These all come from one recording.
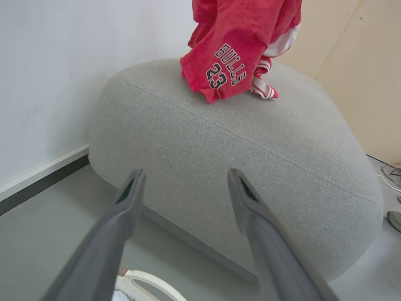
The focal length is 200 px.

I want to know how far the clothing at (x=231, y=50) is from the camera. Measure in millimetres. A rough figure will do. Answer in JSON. {"estimate_mm": 318}
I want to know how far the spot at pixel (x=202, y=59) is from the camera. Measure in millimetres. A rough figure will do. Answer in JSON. {"estimate_mm": 341}
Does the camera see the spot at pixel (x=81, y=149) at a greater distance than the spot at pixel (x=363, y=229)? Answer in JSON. {"estimate": true}
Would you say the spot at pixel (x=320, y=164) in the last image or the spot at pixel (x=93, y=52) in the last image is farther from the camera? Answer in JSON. {"estimate": "spot at pixel (x=93, y=52) in the last image"}
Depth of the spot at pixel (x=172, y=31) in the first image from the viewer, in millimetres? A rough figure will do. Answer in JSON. {"estimate_mm": 711}
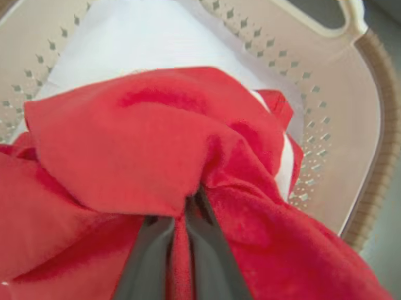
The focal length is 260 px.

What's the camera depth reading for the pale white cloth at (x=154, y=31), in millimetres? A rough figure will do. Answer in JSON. {"estimate_mm": 203}
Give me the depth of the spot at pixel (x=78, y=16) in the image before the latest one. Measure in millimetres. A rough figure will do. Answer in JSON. {"estimate_mm": 375}
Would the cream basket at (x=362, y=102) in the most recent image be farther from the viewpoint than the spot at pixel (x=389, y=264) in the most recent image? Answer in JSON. {"estimate": false}
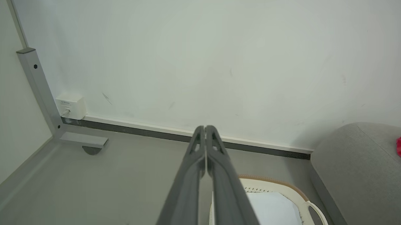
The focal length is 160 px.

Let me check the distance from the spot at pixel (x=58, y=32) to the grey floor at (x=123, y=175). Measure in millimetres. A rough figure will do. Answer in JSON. {"estimate_mm": 544}
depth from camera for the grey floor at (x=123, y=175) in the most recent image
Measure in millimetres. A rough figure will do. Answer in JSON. {"estimate_mm": 562}
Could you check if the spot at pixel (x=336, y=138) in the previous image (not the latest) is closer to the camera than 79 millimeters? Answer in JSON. {"estimate": false}
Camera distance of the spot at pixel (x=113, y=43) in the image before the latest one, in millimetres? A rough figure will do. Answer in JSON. {"estimate_mm": 198}
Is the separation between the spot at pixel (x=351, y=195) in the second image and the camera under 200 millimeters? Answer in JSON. {"estimate": true}
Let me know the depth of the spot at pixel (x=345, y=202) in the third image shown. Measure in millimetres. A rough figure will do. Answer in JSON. {"estimate_mm": 459}
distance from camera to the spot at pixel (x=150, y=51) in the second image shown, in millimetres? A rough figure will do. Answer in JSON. {"estimate_mm": 203}
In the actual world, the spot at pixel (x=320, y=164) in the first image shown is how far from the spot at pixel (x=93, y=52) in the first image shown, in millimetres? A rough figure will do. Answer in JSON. {"estimate_mm": 507}
